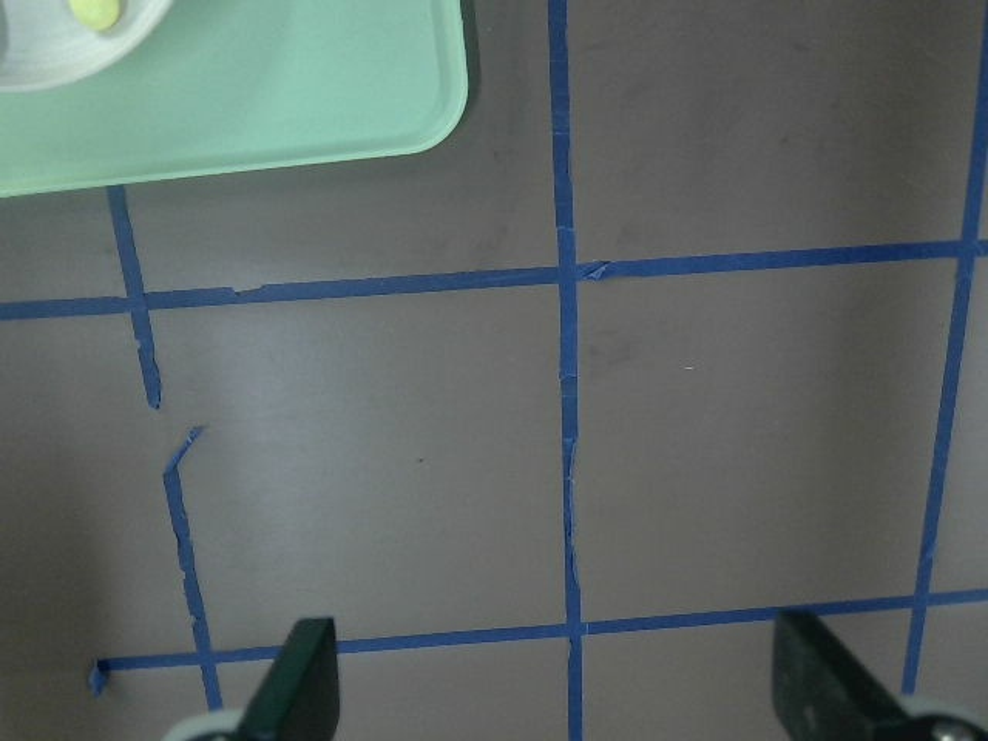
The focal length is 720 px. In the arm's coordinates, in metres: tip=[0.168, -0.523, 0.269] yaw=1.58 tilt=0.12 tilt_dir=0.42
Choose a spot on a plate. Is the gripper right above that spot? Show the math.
Plate: at (50, 50)
Where the gripper would land: (497, 372)
Offset right in the picture ≈ -0.221 m
Offset up in the picture ≈ 0.179 m
Picture right, in the arm's axes = (cos(yaw), sin(yaw)) = (cos(1.58), sin(1.58)) = (-0.009, 1.000)
Picture up, in the arm's axes = (-sin(yaw), cos(yaw)) = (-1.000, -0.009)
Move = offset right * picture right + offset up * picture up = -0.221 * (-0.009, 1.000) + 0.179 * (-1.000, -0.009) = (-0.177, -0.223) m
Target = tip + move = (0.168, -0.523) + (-0.177, -0.223) = (-0.009, -0.746) m
Distance to move = sqrt((-0.177)^2 + (-0.223)^2) = 0.285 m
Lined up (within 0.02 m)? 0.285 >= 0.02, so no
